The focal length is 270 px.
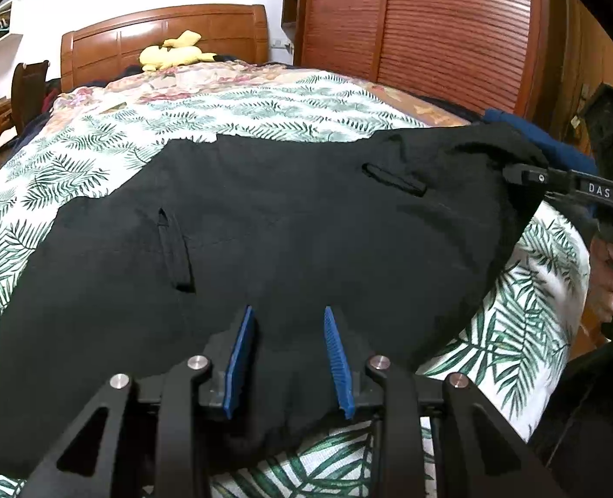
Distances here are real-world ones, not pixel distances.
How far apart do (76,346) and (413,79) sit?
1.182 metres

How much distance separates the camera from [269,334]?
12.6cm

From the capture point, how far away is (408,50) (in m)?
0.793

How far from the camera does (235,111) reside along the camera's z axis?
551 millimetres

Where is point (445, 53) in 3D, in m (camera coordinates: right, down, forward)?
(0.518, -0.698, 0.671)

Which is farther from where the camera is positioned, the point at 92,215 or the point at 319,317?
the point at 92,215

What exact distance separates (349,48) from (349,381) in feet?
4.752

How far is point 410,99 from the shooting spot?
695 millimetres

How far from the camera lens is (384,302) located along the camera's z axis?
0.145 metres

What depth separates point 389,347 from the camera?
4.88 inches

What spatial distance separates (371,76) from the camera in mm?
1016

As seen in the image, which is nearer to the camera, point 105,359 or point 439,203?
point 105,359

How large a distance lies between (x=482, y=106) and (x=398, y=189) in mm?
774

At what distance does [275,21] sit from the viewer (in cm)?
146.9

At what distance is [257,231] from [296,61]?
1.725 meters

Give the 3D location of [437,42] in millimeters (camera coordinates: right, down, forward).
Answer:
(499, -754, 671)

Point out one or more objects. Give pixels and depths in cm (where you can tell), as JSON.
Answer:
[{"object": "wooden headboard", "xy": [162, 32], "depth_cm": 106.3}, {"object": "large black garment", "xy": [274, 223], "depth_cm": 19.3}, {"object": "palm-leaf bedsheet", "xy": [53, 180]}, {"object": "yellow plush toy", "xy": [171, 55], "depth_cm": 108.8}, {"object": "wardrobe", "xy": [422, 32]}]

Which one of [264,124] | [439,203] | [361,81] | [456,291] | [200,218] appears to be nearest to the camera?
[456,291]
